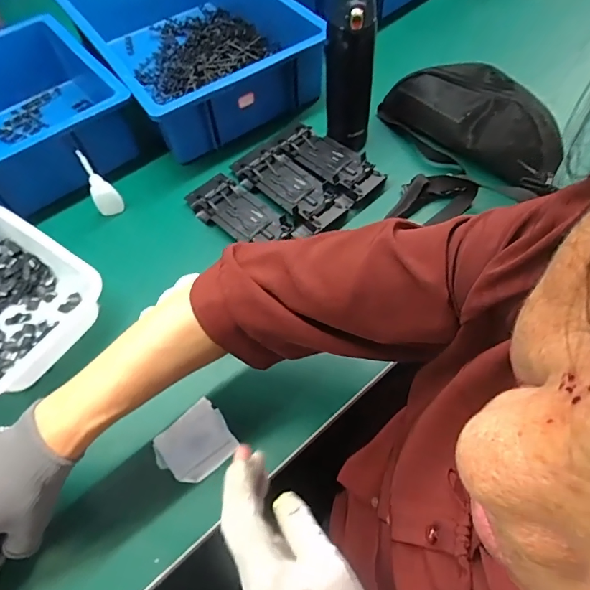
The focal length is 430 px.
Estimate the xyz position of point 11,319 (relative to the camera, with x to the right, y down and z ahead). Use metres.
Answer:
(-0.366, 0.031, 0.557)

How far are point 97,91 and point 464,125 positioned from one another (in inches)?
24.65

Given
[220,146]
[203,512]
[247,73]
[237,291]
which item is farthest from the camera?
[220,146]

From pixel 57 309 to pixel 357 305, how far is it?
430 mm

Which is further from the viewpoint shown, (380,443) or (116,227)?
(116,227)

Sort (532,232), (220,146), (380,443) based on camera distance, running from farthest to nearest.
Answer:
(220,146) > (380,443) > (532,232)

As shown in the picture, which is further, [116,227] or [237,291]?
[116,227]

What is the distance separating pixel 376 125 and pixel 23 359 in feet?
1.958

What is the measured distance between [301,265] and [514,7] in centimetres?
95.2

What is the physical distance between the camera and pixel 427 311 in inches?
11.42

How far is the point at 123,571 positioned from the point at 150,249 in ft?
1.353

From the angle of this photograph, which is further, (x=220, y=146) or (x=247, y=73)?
(x=220, y=146)

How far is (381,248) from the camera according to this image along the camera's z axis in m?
0.309

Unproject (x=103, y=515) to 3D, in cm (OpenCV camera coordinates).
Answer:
(-19.4, 22.4, 43.8)

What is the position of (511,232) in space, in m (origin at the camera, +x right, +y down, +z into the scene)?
(0.125, -0.036, 0.250)

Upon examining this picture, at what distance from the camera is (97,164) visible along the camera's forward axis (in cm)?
66.1

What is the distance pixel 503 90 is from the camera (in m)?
0.590

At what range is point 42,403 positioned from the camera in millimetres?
362

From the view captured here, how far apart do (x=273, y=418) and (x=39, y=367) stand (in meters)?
0.286

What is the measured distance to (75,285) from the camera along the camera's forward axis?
0.574 metres

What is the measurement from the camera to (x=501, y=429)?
9.0 cm

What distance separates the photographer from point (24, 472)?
0.340m

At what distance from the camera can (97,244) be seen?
0.655 m
